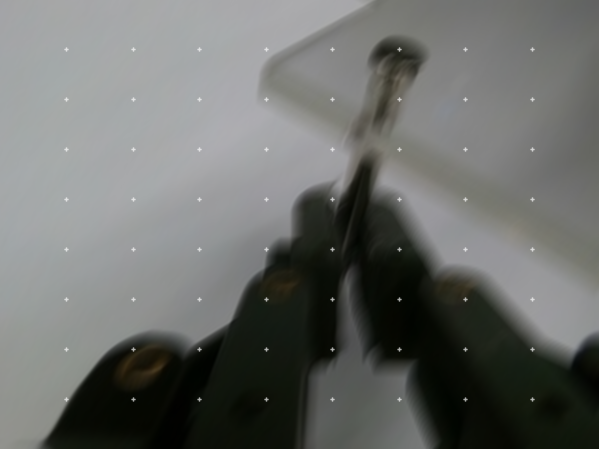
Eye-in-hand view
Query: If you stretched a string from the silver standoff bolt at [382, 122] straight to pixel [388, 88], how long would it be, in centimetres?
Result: 0.8 cm
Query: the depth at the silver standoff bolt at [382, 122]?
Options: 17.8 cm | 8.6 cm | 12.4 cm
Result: 8.6 cm
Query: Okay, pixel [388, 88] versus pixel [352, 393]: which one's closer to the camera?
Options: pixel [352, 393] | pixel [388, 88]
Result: pixel [388, 88]
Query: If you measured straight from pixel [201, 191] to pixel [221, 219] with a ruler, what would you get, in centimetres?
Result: 1.4 cm
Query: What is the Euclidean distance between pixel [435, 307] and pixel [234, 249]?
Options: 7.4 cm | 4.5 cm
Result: 7.4 cm
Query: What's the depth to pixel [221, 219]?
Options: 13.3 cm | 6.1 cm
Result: 13.3 cm
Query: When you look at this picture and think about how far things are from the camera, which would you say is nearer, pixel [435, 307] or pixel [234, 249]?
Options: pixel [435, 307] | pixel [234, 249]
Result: pixel [435, 307]
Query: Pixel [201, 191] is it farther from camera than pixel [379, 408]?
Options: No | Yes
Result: Yes
